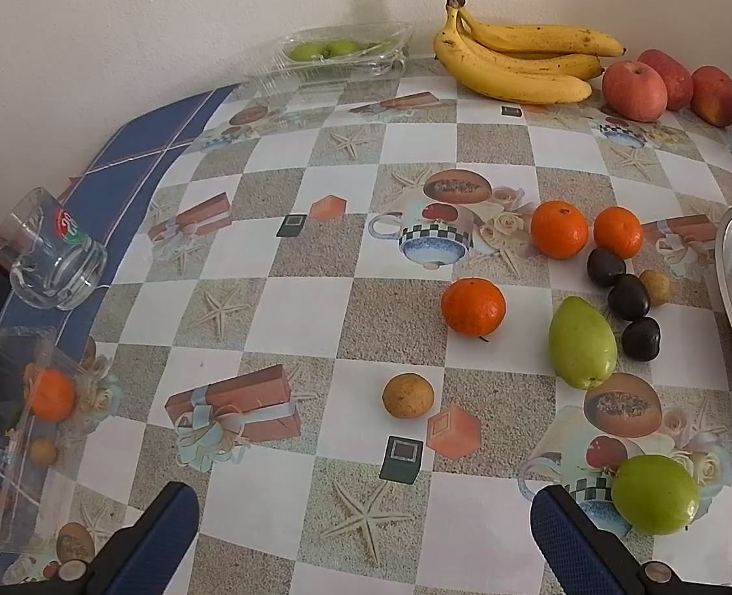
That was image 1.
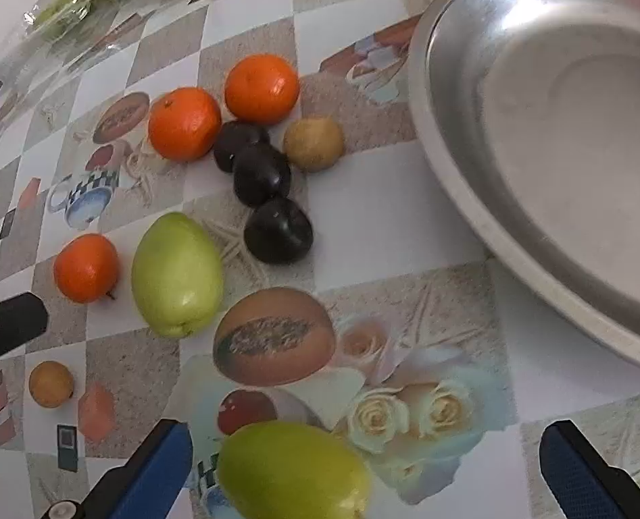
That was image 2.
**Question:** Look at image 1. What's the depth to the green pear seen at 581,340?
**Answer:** 18.5 cm

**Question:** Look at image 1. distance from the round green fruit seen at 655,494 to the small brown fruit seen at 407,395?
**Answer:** 13.8 cm

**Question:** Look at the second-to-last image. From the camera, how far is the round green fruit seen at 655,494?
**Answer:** 13.6 cm

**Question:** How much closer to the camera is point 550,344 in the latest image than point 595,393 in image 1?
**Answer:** 7.2 cm

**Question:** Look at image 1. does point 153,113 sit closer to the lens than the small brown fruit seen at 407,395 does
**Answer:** Nope

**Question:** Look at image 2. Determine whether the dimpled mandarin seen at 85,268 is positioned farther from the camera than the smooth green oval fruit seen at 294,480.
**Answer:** Yep

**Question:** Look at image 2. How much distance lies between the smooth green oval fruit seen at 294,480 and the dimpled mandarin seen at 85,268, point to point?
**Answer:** 13.9 cm

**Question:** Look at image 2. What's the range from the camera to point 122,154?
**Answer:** 23.7 cm

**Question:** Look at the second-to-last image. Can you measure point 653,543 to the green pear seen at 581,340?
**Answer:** 12.2 cm

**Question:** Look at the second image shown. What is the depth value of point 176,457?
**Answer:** 9.5 cm

